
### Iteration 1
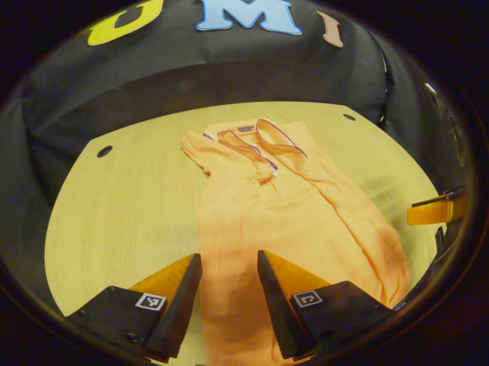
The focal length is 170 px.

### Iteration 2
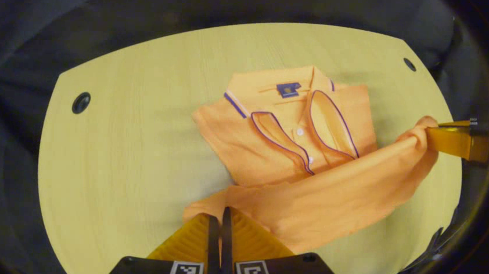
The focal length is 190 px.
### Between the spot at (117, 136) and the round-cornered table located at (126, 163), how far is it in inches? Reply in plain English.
They're about 3 inches apart.

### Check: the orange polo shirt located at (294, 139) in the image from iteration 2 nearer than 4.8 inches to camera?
No.

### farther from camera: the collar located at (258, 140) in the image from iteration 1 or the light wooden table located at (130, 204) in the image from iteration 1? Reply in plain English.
The collar.

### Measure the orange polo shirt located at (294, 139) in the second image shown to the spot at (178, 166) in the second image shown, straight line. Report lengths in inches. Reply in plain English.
About 8 inches.

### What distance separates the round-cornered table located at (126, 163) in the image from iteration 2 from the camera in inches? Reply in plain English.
The camera is 11 inches from the round-cornered table located at (126, 163) in the image from iteration 2.

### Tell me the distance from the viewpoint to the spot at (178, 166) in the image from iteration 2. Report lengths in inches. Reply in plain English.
That's 11 inches.

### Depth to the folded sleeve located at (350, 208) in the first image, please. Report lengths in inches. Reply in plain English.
Around 8 inches.

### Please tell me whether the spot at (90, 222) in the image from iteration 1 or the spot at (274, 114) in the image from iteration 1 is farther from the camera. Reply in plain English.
Looks like the spot at (274, 114) in the image from iteration 1.

